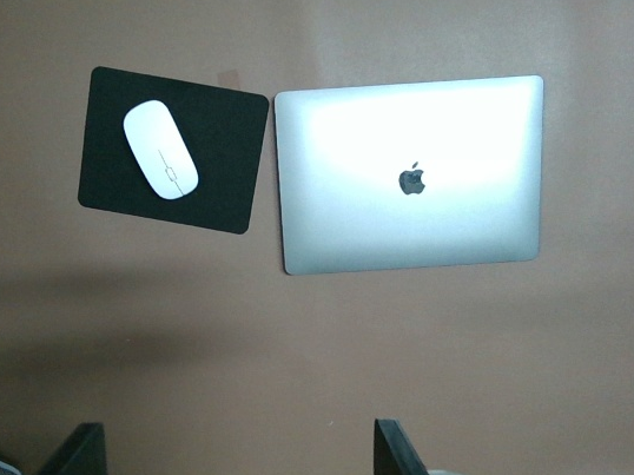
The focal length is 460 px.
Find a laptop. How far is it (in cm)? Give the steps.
Pixel: (402, 176)
Endpoints: (280, 184), (540, 167)
Apparent size = √((540 - 280)² + (184 - 167)²) = 261 px
Physical size ≈ 30.3 cm
Depth = focal length × physical size / apparent size = 460 × 30.3 / 261 = 53.4 cm
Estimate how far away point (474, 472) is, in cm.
59.6
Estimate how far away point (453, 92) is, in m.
0.514
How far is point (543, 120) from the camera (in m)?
0.521
